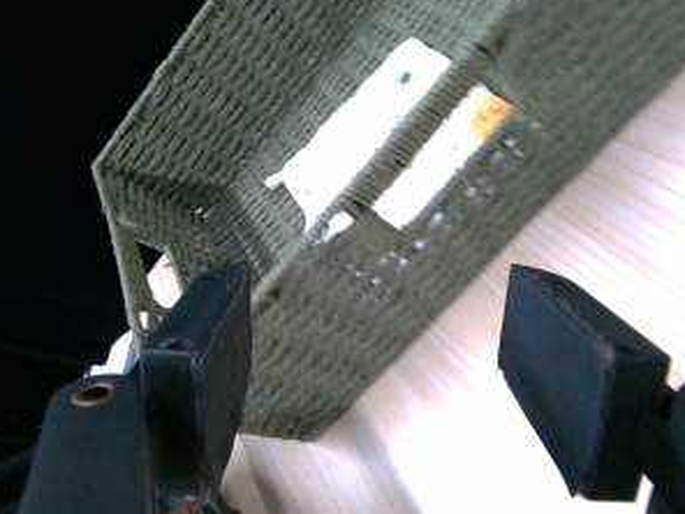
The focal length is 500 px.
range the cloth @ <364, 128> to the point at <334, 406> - 7.8 in
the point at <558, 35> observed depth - 8.6 in
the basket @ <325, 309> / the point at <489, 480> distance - 4.8 in
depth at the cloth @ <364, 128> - 14.6 in
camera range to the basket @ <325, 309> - 10.2 in
